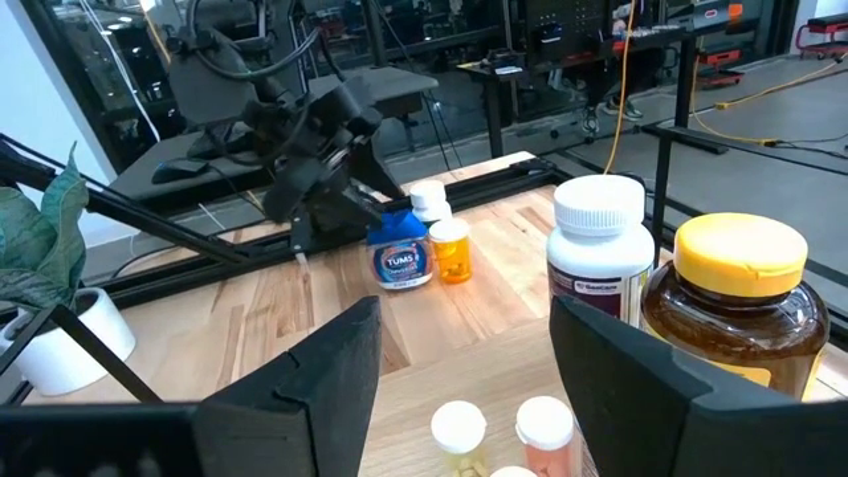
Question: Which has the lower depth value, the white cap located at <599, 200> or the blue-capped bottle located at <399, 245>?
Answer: The white cap.

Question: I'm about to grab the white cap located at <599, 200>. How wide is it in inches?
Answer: 1.9 inches.

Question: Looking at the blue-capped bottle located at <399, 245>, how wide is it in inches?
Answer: 2.7 inches.

